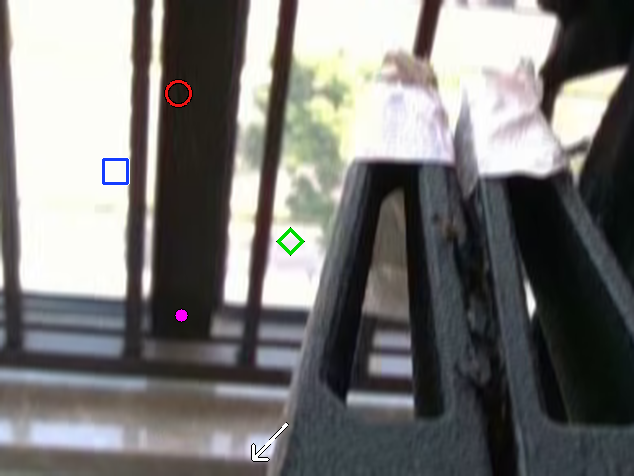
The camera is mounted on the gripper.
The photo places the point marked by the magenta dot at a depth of 111.4 centimeters.
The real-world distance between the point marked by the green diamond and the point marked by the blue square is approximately 18.9 centimeters.
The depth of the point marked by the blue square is 103.7 centimeters.
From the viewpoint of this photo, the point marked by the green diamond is 108.2 centimeters away.
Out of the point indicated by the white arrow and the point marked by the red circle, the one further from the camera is the point indicated by the white arrow.
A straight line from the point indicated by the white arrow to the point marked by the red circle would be 39.1 centimeters long.
